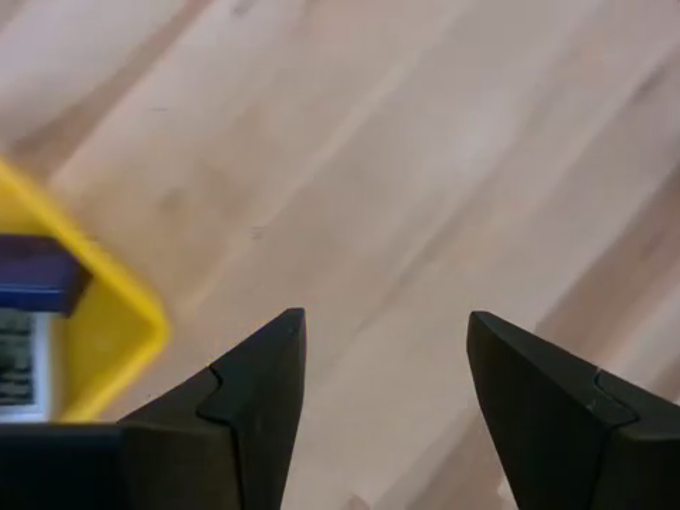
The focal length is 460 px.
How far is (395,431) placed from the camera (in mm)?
227

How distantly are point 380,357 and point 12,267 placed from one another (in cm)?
16.3

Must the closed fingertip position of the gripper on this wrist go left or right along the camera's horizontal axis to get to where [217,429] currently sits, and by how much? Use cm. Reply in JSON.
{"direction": "left", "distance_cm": 2.6}

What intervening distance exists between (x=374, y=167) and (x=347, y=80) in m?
0.043

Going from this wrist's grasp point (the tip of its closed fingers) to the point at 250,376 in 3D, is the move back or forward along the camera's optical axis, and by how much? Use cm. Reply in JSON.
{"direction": "back", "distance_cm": 3.8}

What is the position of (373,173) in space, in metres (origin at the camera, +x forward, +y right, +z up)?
(0.220, 0.016, 0.039)

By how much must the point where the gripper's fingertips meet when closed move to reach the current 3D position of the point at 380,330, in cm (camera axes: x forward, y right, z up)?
(11.4, 0.8, -1.7)

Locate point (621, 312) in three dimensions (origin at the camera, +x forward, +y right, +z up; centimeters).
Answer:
(23.5, 14.7, -3.0)

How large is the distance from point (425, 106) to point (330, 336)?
12.0 centimetres

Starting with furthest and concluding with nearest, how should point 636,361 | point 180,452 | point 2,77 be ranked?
1. point 636,361
2. point 2,77
3. point 180,452

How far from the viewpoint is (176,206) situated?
21.2 cm

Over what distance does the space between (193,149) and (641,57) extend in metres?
0.227

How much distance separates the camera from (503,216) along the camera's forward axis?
0.744 ft

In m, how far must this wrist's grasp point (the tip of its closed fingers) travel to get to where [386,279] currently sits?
0.114

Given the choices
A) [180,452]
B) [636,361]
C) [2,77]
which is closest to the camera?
[180,452]

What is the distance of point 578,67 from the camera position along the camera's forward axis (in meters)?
0.227

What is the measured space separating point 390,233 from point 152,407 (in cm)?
17.0

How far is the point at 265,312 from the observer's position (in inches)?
8.58

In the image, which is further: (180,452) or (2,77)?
(2,77)

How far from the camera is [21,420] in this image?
197 mm

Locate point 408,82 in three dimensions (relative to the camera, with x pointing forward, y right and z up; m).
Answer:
(0.219, 0.033, 0.082)

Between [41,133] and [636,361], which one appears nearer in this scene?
[41,133]

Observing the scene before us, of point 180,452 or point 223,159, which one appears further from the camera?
point 223,159

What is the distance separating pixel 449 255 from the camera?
22.5 centimetres

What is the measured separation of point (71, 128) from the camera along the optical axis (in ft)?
0.677

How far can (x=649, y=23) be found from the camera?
22.9 cm

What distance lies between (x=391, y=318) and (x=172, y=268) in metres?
0.106
